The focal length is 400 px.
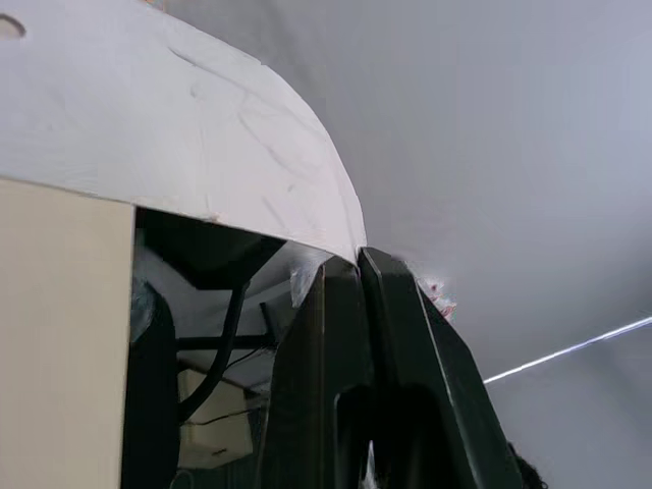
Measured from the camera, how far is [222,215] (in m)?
0.083

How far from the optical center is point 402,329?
0.213 feet

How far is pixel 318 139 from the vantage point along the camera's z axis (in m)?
0.113

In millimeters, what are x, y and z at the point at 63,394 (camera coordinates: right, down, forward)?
(-49, 29, 75)

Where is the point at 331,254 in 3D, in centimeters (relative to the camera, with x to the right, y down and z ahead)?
(0.2, 0.2, 8.6)

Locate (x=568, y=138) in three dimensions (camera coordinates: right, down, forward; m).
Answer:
(0.535, -0.228, 0.855)

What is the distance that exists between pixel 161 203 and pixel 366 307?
0.142ft

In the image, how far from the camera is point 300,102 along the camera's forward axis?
4.83 inches

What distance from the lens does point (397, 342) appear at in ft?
0.206

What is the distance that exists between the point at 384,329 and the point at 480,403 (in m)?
0.018

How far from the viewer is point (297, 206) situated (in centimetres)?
9.4

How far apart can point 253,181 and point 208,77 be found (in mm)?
39

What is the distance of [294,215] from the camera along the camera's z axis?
0.301 feet

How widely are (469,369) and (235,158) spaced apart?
67 mm

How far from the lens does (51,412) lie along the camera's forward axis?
0.073 m

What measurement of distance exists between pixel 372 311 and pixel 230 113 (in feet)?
0.219

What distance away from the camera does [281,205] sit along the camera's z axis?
3.65 inches

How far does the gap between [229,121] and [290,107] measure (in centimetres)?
2.2
